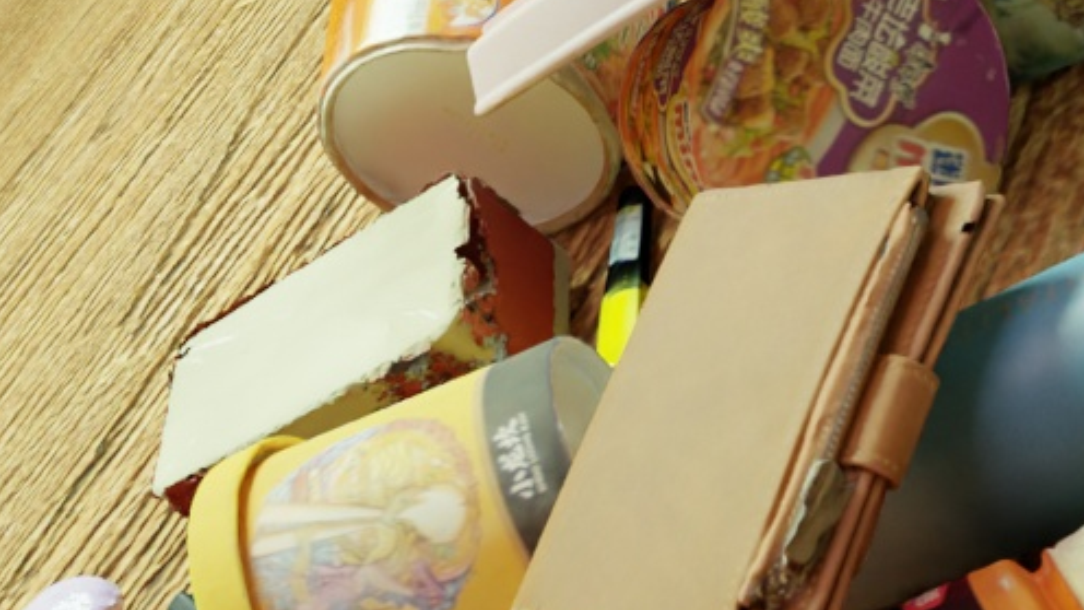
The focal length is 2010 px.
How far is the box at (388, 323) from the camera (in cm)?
75.7
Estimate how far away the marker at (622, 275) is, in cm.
73.9
